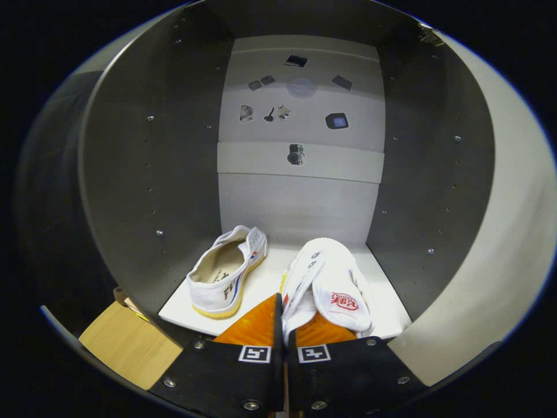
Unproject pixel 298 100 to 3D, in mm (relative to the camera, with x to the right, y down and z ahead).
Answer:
(39, -259, 331)

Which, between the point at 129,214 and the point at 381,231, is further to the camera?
the point at 381,231

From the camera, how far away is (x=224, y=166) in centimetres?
37.9

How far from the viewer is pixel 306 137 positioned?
35.1 cm

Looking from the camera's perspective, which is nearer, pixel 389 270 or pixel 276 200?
pixel 389 270

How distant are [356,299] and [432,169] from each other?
212 mm

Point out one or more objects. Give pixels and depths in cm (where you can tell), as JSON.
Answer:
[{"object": "white shelf", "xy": [266, 278], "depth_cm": 29.3}, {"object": "white shoe", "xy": [329, 284]}, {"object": "open shoe cabinet", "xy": [428, 191], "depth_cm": 19.5}, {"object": "back panel", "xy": [300, 197], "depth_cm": 38.9}]

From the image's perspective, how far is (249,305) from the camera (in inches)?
8.93

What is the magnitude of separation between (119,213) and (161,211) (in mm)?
73

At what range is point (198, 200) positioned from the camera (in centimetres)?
31.5

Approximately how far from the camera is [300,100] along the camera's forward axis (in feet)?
1.087

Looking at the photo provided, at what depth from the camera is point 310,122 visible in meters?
0.342

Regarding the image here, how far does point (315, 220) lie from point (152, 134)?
1.151 ft

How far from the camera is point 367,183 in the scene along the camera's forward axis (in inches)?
14.23

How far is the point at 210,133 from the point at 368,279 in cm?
42.6

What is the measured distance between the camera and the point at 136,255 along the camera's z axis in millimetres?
165

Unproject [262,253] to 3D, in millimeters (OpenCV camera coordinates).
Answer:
(-29, 93, 333)

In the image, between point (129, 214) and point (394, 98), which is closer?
point (129, 214)
